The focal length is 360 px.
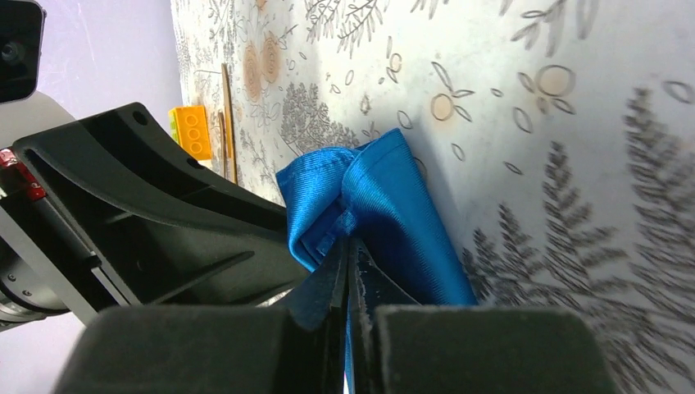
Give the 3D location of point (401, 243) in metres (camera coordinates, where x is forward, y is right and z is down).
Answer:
(0.116, 0.016, 0.014)

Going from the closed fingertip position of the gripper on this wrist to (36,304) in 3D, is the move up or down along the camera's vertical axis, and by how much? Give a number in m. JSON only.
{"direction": "down", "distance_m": 0.028}

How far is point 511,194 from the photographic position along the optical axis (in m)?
0.091

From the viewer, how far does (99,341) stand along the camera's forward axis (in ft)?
0.105

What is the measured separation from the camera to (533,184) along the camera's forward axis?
0.280 feet

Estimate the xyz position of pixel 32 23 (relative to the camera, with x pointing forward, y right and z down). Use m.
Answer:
(0.144, -0.130, -0.073)

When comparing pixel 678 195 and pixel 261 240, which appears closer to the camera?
pixel 678 195

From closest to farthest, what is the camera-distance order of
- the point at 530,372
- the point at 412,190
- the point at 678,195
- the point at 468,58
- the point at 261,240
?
the point at 530,372 → the point at 678,195 → the point at 468,58 → the point at 412,190 → the point at 261,240

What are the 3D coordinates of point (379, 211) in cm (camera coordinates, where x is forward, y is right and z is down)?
(11.9, 1.0, 0.3)

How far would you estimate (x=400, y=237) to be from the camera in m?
0.115

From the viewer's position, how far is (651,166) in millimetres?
65

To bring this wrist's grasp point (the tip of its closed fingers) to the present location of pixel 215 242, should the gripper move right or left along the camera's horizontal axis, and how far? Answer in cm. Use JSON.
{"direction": "left", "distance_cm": 5.5}

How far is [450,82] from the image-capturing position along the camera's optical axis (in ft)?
0.335

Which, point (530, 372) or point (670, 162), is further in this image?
point (670, 162)

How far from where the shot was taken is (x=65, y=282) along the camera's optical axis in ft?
0.450

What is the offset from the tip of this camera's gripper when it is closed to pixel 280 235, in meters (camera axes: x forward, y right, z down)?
(0.005, -0.030, -0.004)

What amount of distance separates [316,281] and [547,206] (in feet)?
0.197

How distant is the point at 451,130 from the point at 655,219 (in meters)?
0.053

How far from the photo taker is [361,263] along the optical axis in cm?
10.9

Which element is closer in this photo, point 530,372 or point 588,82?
point 530,372

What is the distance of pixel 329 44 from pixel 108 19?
0.547m

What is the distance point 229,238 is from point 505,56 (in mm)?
118

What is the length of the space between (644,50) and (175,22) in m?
0.573

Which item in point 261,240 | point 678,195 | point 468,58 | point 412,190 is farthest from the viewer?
point 261,240

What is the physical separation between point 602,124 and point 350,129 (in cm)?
9.7

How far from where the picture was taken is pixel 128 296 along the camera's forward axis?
14.1 cm

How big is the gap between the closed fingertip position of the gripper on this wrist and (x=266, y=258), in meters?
0.036
